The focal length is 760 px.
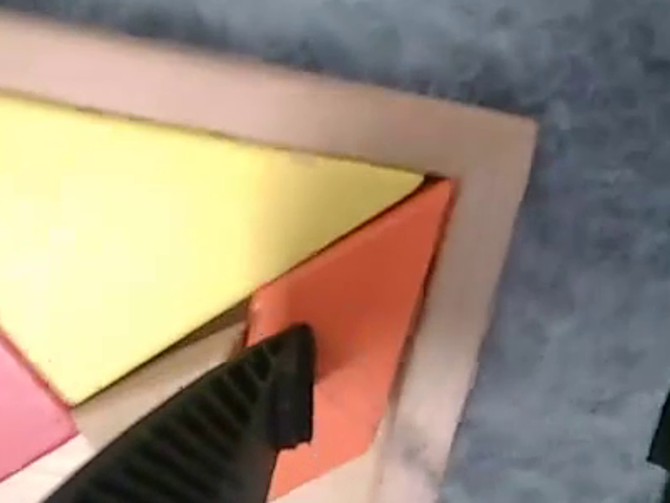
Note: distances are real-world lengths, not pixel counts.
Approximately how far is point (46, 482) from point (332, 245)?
0.236ft

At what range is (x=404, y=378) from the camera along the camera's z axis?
4.93 inches

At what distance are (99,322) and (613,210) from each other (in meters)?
0.084

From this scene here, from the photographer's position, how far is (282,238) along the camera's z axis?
11.5cm

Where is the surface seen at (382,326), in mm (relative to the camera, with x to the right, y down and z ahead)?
(8, 12, 121)

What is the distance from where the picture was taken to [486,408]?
0.448 feet

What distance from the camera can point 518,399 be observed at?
136 mm

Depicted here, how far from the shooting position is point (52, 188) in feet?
0.375

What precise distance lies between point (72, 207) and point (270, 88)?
0.117 ft

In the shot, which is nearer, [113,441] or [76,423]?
[113,441]

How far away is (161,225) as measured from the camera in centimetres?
11.6

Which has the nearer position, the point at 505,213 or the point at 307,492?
the point at 505,213

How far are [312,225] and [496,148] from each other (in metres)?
0.029

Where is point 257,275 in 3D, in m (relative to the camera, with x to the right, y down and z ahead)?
(-0.012, 0.004, 0.118)

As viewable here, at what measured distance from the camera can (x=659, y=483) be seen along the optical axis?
0.461 feet

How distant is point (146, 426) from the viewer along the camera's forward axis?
0.323 ft

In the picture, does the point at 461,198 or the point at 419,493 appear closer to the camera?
the point at 461,198

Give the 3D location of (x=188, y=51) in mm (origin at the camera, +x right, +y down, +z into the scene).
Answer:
(-22, -31, 115)

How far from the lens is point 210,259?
117mm
